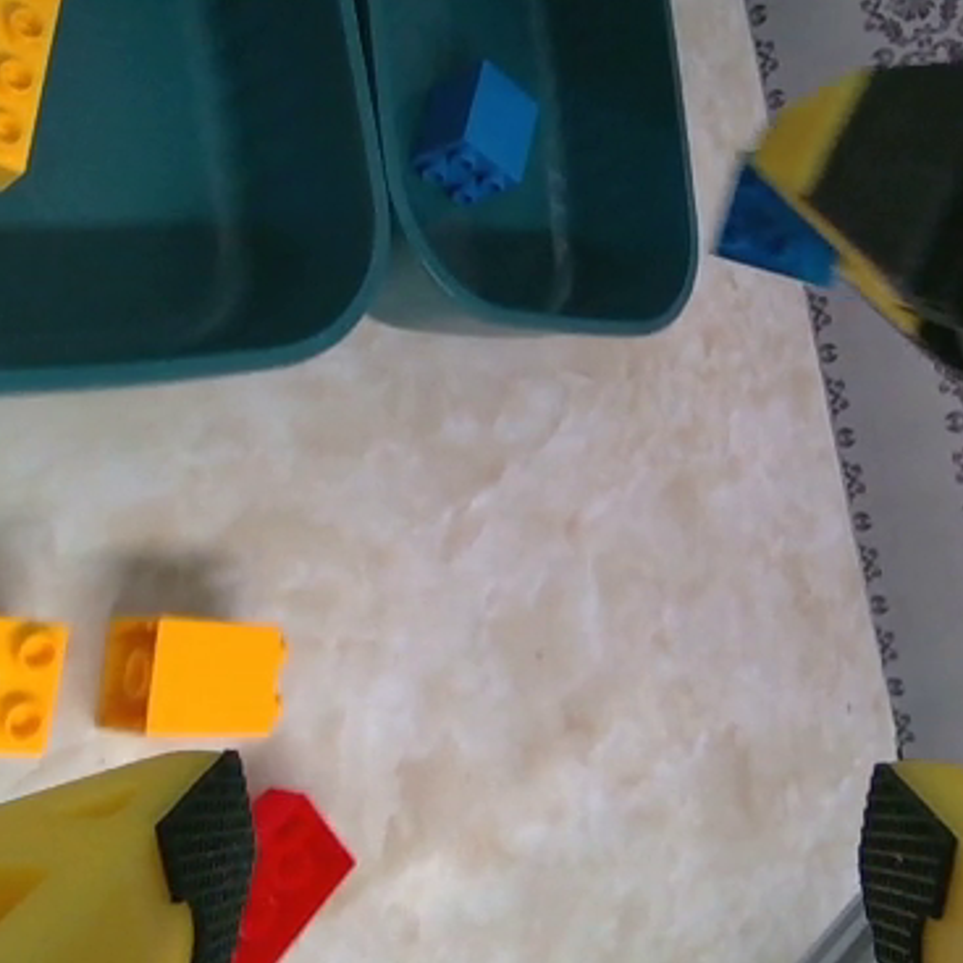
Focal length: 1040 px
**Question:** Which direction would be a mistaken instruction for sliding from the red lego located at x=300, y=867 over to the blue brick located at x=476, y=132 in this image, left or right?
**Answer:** left

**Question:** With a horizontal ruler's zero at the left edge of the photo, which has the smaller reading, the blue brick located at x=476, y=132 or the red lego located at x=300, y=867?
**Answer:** the red lego

